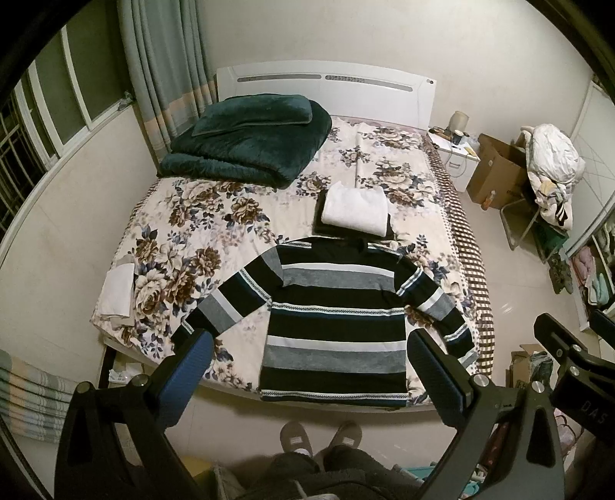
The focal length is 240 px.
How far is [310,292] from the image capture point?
0.779 meters

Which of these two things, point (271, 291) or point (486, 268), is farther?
point (486, 268)

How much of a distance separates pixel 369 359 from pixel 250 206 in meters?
0.799

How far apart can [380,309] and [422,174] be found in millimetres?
910

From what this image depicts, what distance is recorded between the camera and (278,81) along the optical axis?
1.524 metres

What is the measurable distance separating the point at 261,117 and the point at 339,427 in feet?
5.435

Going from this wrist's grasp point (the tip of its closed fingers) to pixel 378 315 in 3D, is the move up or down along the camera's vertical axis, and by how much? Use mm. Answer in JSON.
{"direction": "down", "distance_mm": 147}

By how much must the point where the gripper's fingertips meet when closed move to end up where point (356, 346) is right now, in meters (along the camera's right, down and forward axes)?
(0.153, 0.233, 0.549)

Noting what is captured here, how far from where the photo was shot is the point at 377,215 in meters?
0.880

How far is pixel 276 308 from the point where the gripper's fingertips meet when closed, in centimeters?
64.0

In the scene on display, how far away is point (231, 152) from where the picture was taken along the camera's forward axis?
107.8cm

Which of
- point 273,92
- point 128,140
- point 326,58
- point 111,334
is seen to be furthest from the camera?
point 273,92

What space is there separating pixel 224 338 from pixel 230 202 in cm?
63.3

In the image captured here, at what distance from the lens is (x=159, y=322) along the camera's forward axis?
725mm

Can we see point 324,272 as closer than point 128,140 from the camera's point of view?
Yes

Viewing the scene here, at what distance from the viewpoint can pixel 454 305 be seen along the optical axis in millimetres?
728

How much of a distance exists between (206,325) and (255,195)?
0.634 meters

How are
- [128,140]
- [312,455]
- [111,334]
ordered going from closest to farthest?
[111,334], [312,455], [128,140]

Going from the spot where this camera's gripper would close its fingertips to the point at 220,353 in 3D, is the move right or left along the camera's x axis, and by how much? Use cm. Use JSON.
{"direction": "left", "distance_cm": 28.3}

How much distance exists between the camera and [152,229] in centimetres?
94.8

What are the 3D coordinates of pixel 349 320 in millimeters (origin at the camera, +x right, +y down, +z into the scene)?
(134, 193, 723)

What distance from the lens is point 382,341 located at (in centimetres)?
67.9

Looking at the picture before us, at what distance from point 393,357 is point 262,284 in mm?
496

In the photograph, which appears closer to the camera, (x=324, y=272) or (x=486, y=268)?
(x=324, y=272)

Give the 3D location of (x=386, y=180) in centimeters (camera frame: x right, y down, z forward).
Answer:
(41.8, -41.1, 114.3)

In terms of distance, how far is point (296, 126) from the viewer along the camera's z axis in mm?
1167

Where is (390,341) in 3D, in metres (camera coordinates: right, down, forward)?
(0.262, 0.258, 0.677)
